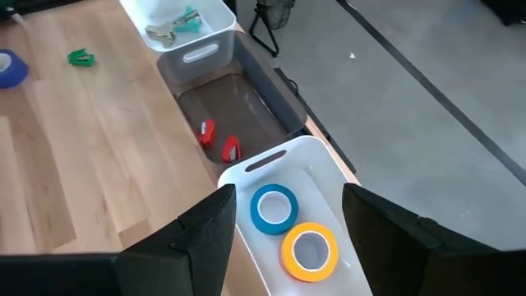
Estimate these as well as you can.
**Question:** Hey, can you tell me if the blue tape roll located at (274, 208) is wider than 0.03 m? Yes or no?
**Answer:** yes

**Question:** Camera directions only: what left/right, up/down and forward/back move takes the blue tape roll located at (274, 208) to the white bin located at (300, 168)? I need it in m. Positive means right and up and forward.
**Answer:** [0.038, 0.050, 0.036]

